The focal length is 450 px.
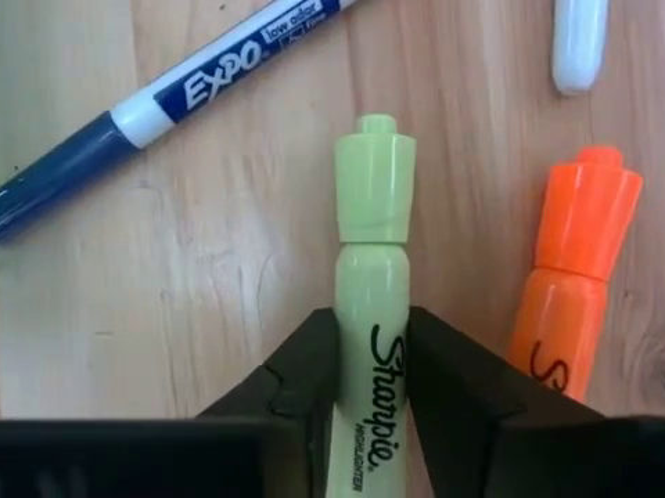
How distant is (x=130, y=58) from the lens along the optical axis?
113 millimetres

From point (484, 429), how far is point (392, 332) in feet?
0.11

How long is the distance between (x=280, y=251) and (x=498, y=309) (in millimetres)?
55

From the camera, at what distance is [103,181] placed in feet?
0.37

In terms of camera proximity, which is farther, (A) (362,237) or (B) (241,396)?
(A) (362,237)

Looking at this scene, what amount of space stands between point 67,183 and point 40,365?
0.156 feet

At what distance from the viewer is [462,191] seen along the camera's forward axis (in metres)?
0.11

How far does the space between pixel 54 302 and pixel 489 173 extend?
4.48 inches

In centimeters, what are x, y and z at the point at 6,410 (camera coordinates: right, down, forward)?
(-8.4, 4.2, 11.3)

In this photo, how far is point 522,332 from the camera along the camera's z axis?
3.90 inches

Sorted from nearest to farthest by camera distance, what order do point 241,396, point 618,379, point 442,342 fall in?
point 241,396 → point 442,342 → point 618,379

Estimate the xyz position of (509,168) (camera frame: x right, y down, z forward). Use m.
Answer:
(0.043, -0.020, 0.109)

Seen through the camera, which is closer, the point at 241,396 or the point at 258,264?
the point at 241,396

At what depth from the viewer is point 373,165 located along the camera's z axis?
0.09 metres

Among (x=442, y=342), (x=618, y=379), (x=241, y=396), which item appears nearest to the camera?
(x=241, y=396)

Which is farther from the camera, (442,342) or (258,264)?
(258,264)

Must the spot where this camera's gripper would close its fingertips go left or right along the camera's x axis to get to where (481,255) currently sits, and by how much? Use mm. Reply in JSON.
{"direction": "right", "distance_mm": 26}

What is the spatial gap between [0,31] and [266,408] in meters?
0.12

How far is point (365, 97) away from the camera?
0.363ft

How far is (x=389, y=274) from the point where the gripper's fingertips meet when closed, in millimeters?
22

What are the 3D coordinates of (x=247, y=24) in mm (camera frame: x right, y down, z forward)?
(-20, -52, 103)

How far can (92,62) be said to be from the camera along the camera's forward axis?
0.11 meters

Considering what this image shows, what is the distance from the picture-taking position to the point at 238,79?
108 millimetres

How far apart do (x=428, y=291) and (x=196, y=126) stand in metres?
0.07

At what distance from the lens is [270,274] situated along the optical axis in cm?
11.1

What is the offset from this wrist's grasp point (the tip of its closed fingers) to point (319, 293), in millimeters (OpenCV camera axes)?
(-13, -9, 1)
